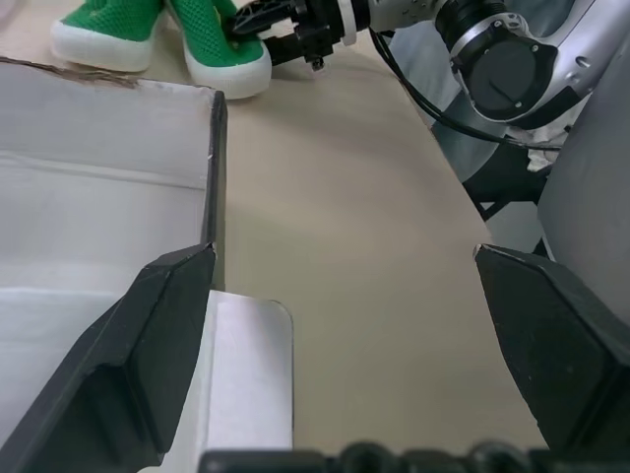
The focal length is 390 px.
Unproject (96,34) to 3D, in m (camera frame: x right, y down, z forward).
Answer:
(-0.150, -0.140, 0.263)

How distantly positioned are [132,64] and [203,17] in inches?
2.48

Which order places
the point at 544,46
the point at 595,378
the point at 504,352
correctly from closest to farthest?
the point at 595,378
the point at 504,352
the point at 544,46

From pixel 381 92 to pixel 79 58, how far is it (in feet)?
0.835

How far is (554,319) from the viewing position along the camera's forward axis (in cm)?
7.0

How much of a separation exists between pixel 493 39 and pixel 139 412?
327 millimetres

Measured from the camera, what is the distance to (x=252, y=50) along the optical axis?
0.993 ft

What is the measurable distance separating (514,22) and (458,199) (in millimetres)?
137

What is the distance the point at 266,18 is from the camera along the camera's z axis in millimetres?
300

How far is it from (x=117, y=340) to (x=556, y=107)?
0.322 m

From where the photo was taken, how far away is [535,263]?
0.261ft

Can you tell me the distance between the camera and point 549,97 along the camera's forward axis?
10.89 inches

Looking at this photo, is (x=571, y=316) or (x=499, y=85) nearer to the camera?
(x=571, y=316)

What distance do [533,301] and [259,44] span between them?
300mm

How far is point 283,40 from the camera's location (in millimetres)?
321

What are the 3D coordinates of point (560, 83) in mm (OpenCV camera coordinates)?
(173, -110, 270)

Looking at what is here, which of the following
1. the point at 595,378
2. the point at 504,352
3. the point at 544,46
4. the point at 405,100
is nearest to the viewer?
the point at 595,378

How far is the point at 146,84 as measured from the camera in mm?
152

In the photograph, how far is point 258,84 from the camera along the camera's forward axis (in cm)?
30.3

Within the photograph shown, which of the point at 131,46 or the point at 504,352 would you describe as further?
the point at 131,46

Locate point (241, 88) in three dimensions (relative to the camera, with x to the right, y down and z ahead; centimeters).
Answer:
(-5.6, -11.5, 29.6)

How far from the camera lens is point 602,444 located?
0.204 feet

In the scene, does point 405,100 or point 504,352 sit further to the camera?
point 405,100
